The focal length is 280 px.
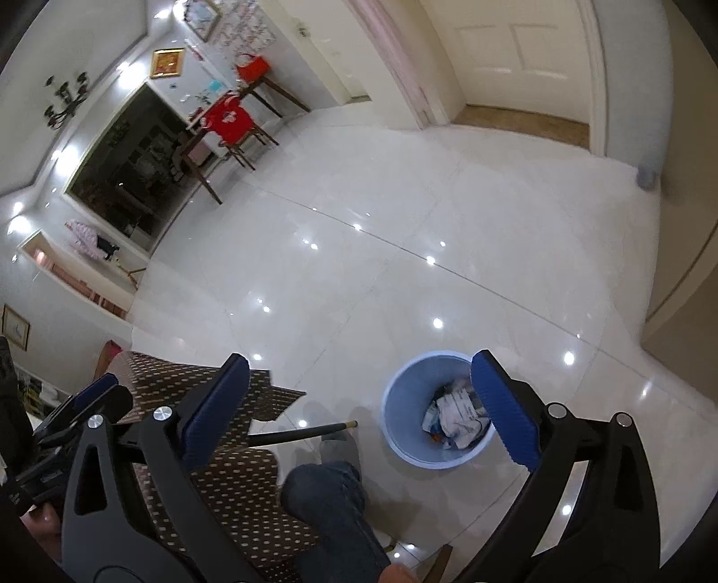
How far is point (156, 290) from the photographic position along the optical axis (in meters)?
2.585

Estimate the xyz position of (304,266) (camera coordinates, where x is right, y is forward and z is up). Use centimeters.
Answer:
(-26.6, 134.3, 5.8)

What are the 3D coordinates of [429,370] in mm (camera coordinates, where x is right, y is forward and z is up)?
(169, 632, -225)

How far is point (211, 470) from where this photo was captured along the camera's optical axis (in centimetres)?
21.3

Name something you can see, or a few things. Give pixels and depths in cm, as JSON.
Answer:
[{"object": "bin", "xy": [438, 411], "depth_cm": 67.2}]

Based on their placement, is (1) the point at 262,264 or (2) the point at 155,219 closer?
(1) the point at 262,264

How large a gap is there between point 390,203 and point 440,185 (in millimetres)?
251

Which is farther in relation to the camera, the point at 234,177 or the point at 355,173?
the point at 234,177

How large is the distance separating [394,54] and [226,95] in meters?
1.933

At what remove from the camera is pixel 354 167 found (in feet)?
5.200

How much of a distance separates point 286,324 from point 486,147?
4.138 feet

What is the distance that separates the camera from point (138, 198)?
12.761 feet

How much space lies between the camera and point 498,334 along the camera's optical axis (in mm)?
742

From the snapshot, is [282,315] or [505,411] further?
[282,315]

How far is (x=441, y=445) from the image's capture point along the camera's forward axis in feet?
1.925

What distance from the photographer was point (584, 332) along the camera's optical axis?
0.593 m

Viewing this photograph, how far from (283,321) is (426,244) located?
0.714m

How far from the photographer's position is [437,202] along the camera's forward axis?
1.119m
